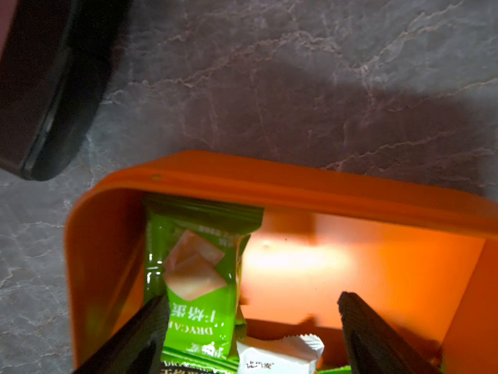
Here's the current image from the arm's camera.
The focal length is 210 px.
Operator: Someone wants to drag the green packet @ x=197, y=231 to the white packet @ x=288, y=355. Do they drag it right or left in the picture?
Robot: right
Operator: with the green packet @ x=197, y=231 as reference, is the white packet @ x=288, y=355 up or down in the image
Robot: down
